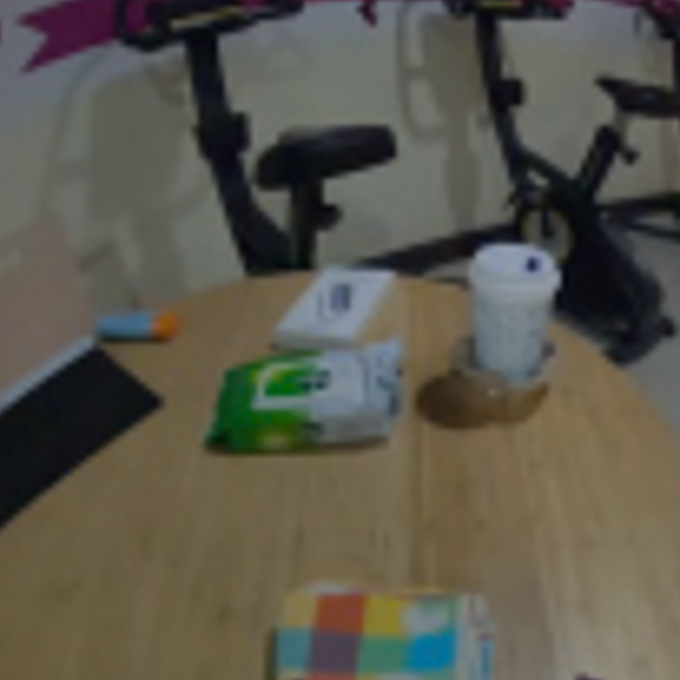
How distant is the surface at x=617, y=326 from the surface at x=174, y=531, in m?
Looks like 1.963 m.
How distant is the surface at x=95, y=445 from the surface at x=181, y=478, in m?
Looks like 0.140 m.
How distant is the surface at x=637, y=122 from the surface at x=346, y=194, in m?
Looks like 1.788 m.
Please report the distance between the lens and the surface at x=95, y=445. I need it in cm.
The depth is 62.7 cm.
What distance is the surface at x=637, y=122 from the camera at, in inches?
Estimated at 112.1 in.
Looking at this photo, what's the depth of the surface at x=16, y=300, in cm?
It's about 133.5 cm away.
